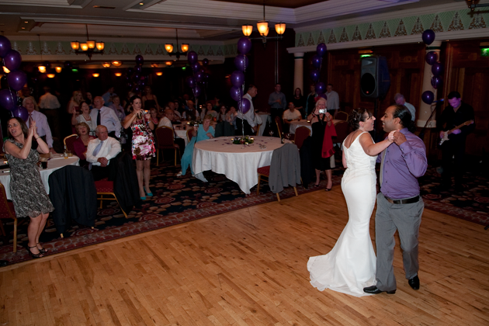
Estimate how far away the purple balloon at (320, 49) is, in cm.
948.0
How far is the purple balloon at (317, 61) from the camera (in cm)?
980.5
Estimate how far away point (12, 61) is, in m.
5.93
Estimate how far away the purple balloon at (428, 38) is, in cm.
743.4
